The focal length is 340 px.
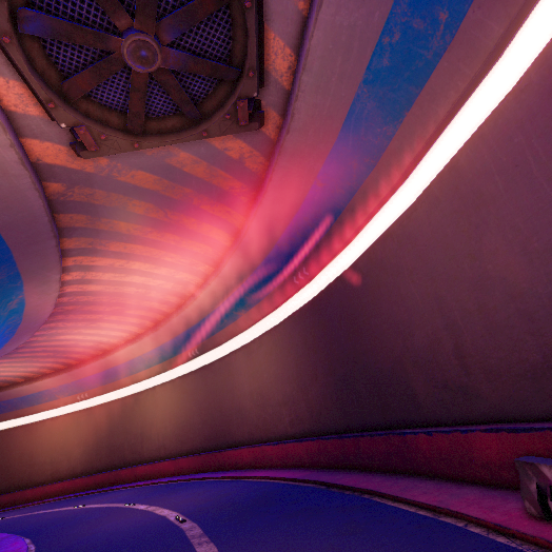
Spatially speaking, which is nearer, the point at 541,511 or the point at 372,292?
the point at 541,511

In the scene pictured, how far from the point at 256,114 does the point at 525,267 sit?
816 centimetres

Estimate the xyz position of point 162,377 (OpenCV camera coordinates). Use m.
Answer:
(-10.58, 9.49, 30.66)

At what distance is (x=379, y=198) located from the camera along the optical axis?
37.6 ft

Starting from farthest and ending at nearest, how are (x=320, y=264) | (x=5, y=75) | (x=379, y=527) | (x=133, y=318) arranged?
(x=133, y=318)
(x=320, y=264)
(x=5, y=75)
(x=379, y=527)

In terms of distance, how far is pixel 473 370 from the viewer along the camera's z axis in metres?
9.01

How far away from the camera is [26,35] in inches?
289

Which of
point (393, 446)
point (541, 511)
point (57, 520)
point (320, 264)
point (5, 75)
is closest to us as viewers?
point (541, 511)

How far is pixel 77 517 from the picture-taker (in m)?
17.5

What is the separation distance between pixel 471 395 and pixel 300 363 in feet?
32.0

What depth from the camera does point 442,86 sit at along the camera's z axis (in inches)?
325

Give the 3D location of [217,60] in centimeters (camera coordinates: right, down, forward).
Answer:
(-157, -569, 903)

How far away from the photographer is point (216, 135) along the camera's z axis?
34.1 ft

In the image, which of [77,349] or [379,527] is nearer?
[379,527]

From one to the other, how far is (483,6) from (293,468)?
1865 centimetres

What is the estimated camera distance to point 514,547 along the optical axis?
545cm

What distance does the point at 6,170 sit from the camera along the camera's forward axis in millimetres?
9609

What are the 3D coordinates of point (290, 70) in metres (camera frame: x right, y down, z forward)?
(0.38, -5.88, 9.83)

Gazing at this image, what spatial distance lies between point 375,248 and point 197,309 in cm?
1477

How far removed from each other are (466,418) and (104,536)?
13.2m

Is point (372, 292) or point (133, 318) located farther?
point (133, 318)

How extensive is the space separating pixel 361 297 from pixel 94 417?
32.6m

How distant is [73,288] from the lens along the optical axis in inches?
741
